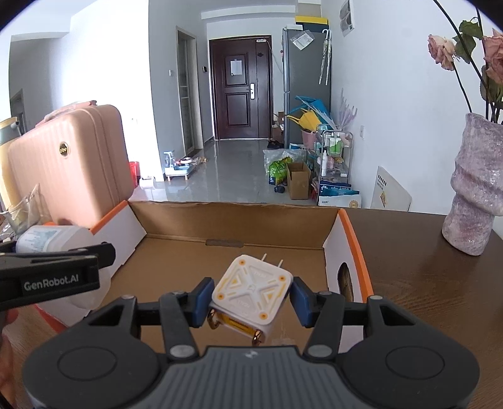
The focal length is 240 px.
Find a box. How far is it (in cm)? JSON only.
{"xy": [299, 173], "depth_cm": 203.2}
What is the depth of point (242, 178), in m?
2.70
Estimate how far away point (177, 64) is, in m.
2.59
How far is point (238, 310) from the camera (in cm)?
11.4
